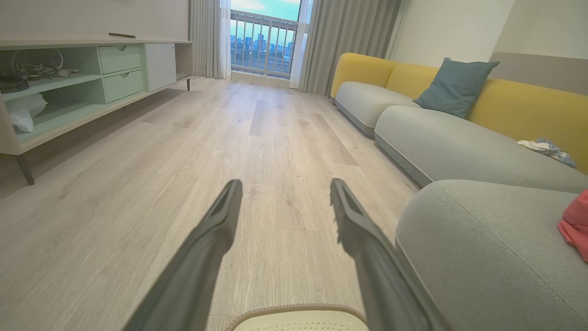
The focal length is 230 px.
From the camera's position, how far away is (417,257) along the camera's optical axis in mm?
602

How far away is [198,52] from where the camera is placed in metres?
3.331

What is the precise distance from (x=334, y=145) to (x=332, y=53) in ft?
8.436

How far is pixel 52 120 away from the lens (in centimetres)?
93.7

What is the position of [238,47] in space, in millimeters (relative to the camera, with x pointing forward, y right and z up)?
(3640, -882, 1803)

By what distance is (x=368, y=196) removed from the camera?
3.736 feet

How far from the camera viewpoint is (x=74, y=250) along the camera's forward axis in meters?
0.620

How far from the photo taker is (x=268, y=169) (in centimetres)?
121.7

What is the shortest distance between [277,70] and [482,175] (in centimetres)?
352.8

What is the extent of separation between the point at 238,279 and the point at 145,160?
0.817 metres

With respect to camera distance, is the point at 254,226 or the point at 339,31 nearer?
the point at 254,226

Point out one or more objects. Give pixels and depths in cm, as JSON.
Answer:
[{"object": "blue cushion", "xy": [454, 84], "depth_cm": 168.3}, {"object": "balcony door", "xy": [264, 43], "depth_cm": 367.8}]

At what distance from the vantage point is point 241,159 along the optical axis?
4.161ft

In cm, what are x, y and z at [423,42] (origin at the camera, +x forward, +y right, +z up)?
(279.1, 164.8, 145.5)

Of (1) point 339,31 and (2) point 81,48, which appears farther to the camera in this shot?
(1) point 339,31

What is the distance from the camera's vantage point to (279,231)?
2.701ft

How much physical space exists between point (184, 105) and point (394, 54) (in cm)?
311.5

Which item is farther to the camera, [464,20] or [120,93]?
[464,20]
